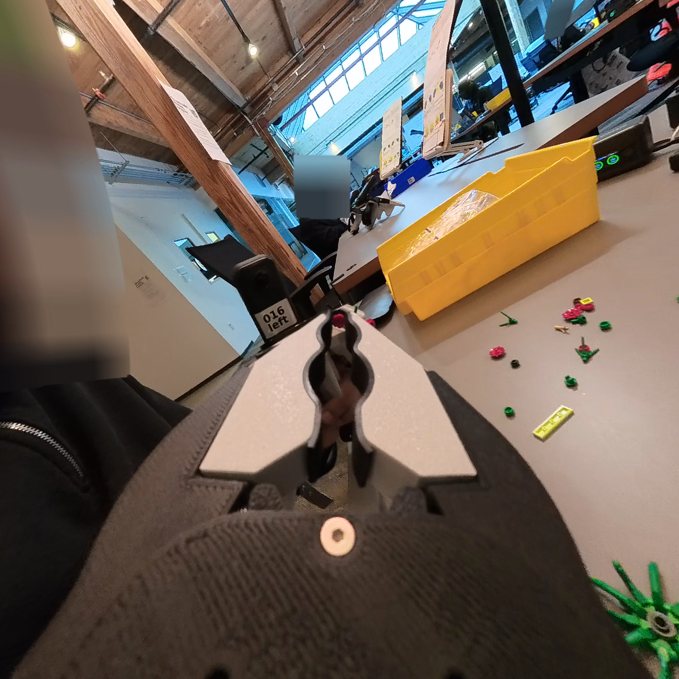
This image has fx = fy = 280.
the surface at column 500, row 106 vs the surface at column 483, row 449, which is further away
Answer in a sentence.
Answer: Comparing the surface at column 500, row 106 with the surface at column 483, row 449, the object at greater depth is the surface at column 500, row 106.
Tell me how far into the scene the surface at column 133, row 158 sits, measured from the camera. Answer in a sentence.
Answer: The surface at column 133, row 158 appears at a camera distance of 4.482 m.
So how far away from us is the surface at column 395, row 339 in this picture? Answer in a sentence.
Answer: The distance between the lens and the surface at column 395, row 339 is 0.463 m.
Determine whether the surface at column 451, row 483 is positioned at a distance of less than 0.03 m from the camera. True or false?
Answer: False
Where along the depth axis is the surface at column 191, row 395, counting from the camera? Answer in a sentence.
Answer: The distance between the lens and the surface at column 191, row 395 is 4.357 m.
